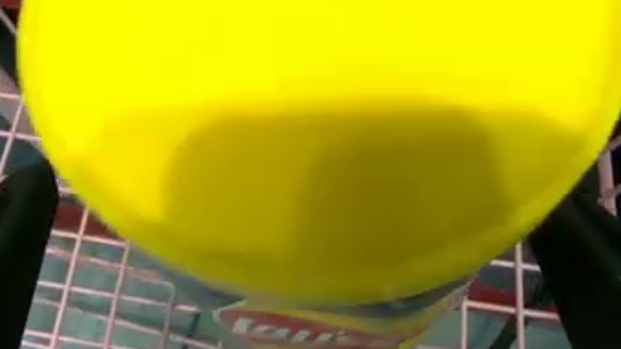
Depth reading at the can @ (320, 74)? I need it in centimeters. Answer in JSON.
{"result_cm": 6.7}
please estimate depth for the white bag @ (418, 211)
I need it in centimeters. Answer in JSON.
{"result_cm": null}
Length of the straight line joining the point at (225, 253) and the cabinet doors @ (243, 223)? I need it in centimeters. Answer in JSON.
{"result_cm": null}
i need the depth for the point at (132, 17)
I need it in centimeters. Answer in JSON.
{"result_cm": 6.9}
